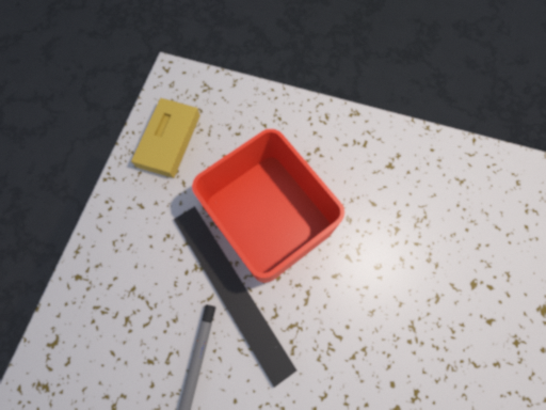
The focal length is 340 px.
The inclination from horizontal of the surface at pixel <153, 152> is 0°.
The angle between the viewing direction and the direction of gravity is 17°.
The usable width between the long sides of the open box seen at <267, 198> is 3.4 inches.
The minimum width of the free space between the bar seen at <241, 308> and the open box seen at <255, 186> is 0.3 inches.
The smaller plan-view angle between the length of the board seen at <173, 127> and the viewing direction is 17°.
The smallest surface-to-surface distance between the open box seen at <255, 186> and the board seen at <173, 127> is 1.6 inches.
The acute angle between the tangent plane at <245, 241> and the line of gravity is 90°.
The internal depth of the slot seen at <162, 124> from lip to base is 0.2 inches.
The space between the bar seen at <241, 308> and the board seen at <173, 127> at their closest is 1.5 inches.
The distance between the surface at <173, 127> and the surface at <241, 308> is 7.5 inches.
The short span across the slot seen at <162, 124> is 0.3 inches.
